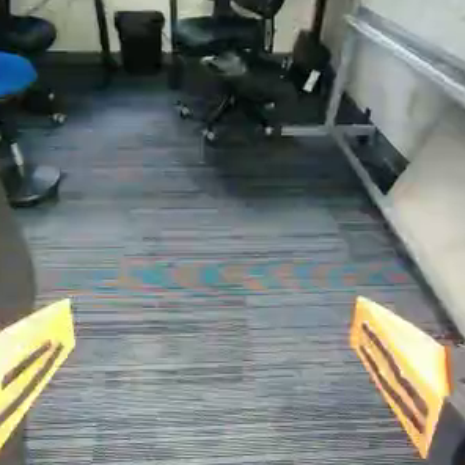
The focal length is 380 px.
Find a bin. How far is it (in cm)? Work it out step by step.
Location: (139, 27)
Edges: (120, 42), (161, 42)
Size in the image = 161 - 120 = 41 px
Physical size ≈ 30.7 cm
Distance = focal length · physical size / size in the image = 380 · 30.7 / 41 = 284.5 cm
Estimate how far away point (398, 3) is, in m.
1.388
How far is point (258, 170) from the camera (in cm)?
191.9
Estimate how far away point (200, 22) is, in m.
2.072
